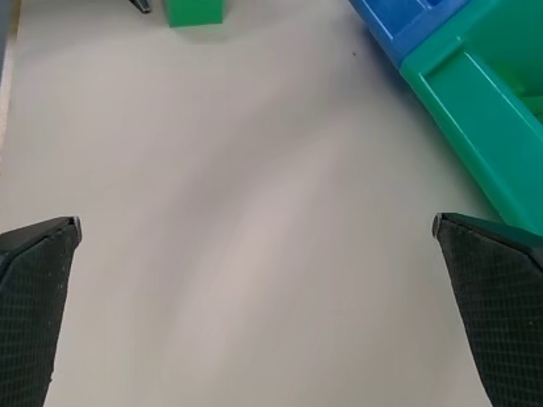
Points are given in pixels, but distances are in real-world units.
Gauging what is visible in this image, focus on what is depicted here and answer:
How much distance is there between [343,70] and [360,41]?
3.2cm

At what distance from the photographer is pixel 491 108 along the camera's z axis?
0.21m

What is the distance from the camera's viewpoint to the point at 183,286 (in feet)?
0.61

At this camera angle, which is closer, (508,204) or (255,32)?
(508,204)

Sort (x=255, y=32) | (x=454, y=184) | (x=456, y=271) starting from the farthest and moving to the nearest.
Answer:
(x=255, y=32), (x=454, y=184), (x=456, y=271)

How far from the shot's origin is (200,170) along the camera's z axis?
0.23 metres

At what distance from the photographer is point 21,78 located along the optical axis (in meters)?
0.26

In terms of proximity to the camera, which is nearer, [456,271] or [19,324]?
[19,324]

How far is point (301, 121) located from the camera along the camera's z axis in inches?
9.87

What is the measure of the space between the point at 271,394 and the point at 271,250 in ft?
0.18

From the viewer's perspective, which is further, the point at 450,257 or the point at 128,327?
the point at 128,327

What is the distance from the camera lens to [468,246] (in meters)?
0.09

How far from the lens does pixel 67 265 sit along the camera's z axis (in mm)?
92

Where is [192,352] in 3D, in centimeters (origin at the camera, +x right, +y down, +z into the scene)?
(-2.6, 4.9, 17.2)

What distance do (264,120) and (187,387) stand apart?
133 mm

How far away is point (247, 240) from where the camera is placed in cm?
20.3

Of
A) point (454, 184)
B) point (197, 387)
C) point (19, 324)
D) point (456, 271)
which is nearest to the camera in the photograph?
point (19, 324)

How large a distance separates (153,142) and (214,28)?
0.331 feet

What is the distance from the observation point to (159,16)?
0.30 metres

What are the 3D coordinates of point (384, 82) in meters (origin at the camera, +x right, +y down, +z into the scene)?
(0.059, -0.064, 0.277)

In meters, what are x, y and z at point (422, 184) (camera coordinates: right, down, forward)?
(0.065, -0.008, 0.228)

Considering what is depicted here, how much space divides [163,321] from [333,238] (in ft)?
0.24

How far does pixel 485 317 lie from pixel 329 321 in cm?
10.0
